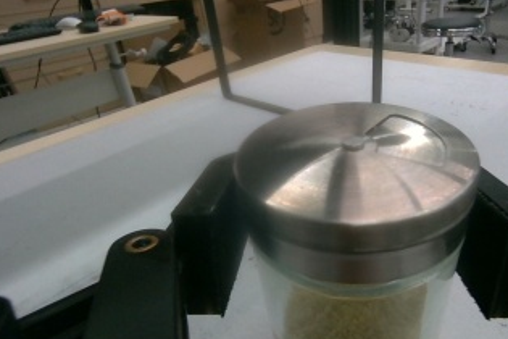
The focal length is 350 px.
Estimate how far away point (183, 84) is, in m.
2.014
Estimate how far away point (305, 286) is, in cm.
6.7
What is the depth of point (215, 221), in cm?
7.1
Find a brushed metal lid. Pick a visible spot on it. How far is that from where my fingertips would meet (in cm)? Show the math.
Where the fingertips would meet: pixel (335, 190), depth ~ 11.4 cm
Brushed metal lid: pixel (355, 171), depth ~ 6.9 cm
Forward = object depth - fingertip depth = 6.9 - 11.4 = -4.5 cm
Right of the fingertips ~ 0.0 cm
Down from the fingertips ~ -0.7 cm
Total distance = sqrt(forward**2 + right**2 + down**2) = sqrt((-4.5)**2 + 0.0**2 + (-0.7)**2) = 4.6 cm
